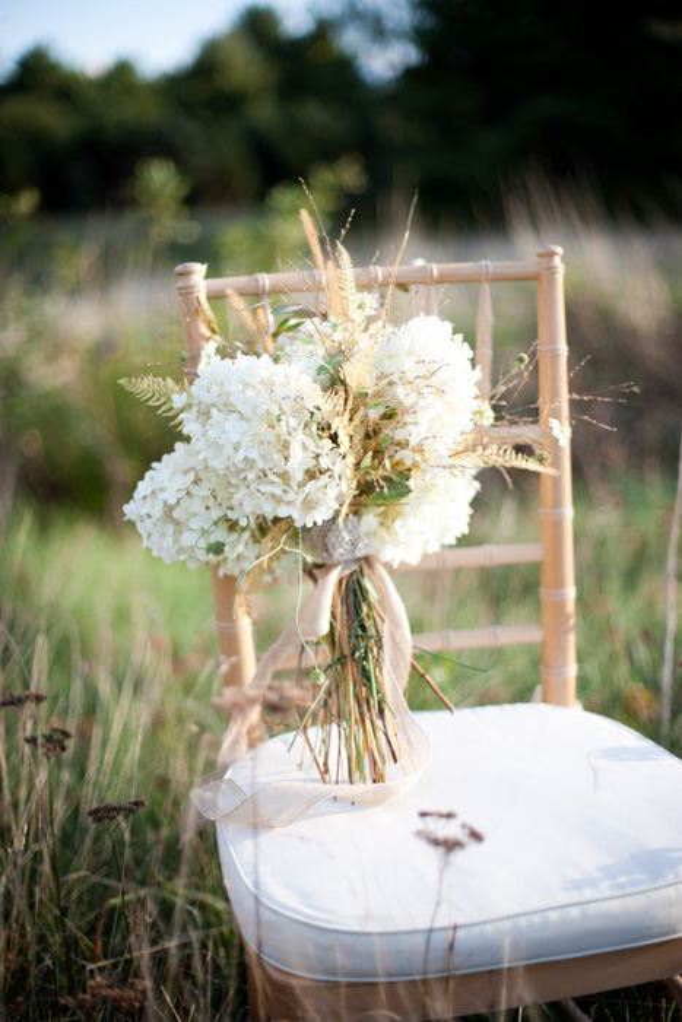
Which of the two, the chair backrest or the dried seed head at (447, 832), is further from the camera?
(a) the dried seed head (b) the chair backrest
(b) the chair backrest
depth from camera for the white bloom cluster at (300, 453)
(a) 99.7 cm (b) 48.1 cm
(a) 99.7 cm
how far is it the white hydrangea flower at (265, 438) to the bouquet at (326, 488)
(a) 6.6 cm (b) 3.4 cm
(a) 6.6 cm
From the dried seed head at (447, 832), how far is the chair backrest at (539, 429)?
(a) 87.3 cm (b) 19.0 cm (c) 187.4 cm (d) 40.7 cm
(d) 40.7 cm
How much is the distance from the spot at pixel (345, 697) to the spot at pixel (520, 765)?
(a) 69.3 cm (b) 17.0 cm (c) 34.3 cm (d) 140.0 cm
(b) 17.0 cm
